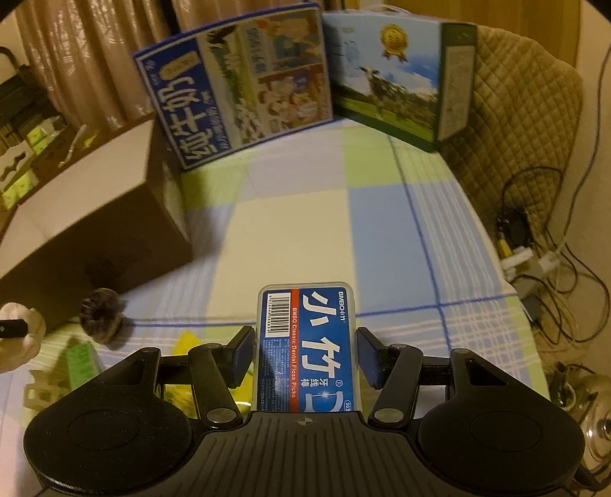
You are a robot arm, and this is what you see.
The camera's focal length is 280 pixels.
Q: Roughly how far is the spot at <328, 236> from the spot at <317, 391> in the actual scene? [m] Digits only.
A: 0.214
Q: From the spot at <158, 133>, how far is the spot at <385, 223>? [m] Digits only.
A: 0.335
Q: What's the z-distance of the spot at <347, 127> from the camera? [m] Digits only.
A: 0.452
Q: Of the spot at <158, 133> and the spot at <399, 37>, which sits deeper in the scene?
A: spot at <158, 133>
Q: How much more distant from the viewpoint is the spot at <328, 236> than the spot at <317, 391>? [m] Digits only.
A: 0.196
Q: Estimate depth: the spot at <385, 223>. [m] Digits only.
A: 0.307
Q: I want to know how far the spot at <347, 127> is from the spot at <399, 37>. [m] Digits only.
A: 0.195
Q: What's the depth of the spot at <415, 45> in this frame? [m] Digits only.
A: 0.267
